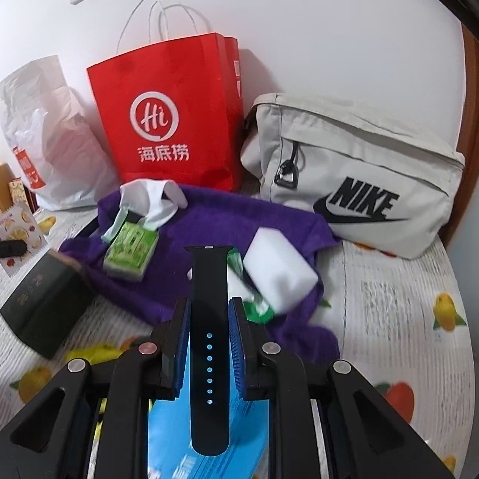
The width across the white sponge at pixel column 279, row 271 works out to 5.6 cm.
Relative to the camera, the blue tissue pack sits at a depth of 11.1 cm.
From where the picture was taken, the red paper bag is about 29.1 cm away.
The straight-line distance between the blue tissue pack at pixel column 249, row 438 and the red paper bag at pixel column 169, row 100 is 39.0 cm.
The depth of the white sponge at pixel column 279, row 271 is 21.0 cm.
